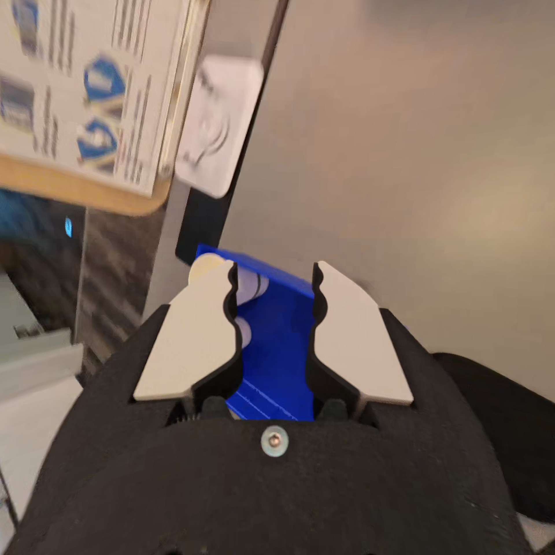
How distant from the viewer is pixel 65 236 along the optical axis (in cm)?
263.7

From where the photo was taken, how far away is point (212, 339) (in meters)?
0.078

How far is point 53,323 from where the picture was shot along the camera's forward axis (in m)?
2.994

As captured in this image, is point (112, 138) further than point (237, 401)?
No

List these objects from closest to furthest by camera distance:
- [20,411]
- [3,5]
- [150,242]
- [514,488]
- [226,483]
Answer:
[226,483] < [3,5] < [514,488] < [150,242] < [20,411]

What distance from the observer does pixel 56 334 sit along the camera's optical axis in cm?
270.4

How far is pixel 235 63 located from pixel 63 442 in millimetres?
540

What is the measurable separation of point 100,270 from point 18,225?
2.562 metres

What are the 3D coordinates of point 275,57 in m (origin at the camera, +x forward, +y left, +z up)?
(0.371, 0.003, 0.350)

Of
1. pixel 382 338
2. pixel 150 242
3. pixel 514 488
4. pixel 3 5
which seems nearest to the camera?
pixel 382 338

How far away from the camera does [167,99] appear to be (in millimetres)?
289

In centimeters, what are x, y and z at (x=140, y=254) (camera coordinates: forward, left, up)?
(188.4, 110.8, 18.8)

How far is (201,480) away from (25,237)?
5.000 metres

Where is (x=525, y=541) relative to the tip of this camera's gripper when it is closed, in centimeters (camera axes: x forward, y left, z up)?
(-10.3, -4.4, -5.4)

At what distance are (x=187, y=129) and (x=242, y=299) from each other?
378mm

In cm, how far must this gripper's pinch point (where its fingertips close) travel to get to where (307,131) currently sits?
30.3

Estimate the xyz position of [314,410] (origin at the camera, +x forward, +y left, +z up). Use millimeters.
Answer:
(371, -58, -212)

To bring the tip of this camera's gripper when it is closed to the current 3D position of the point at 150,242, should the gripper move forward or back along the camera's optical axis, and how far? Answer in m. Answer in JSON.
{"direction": "forward", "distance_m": 1.653}

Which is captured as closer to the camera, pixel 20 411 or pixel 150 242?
pixel 150 242

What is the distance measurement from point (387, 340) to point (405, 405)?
0.86 inches

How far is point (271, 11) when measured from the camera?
14.42 inches

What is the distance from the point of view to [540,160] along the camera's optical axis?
0.235 m

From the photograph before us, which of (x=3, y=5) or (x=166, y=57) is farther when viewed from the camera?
(x=166, y=57)

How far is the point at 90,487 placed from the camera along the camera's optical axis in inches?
1.70

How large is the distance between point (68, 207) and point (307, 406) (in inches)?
129.79

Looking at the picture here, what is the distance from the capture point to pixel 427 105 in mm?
278

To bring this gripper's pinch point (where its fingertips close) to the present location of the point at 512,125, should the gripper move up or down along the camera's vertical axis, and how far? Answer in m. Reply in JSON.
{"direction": "up", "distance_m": 0.151}
